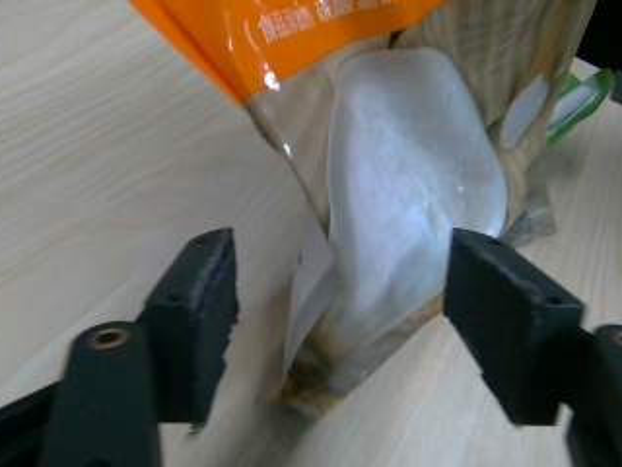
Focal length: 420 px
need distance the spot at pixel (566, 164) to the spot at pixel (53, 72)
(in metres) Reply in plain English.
A straight line from the spot at pixel (566, 164) to the spot at pixel (53, 72) would be 0.272 m long.

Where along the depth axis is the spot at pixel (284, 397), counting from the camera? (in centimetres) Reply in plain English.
The spot at pixel (284, 397) appears at a camera distance of 13.1 cm.

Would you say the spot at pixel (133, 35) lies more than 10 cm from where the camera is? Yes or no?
Yes.

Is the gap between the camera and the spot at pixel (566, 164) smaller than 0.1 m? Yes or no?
No.

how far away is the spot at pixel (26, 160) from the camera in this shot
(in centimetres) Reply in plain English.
The range from the camera to the spot at pixel (26, 160) is 16.5 cm.

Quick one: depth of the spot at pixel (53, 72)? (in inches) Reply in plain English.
Seen from the camera, the spot at pixel (53, 72) lies at a depth of 7.7 in.

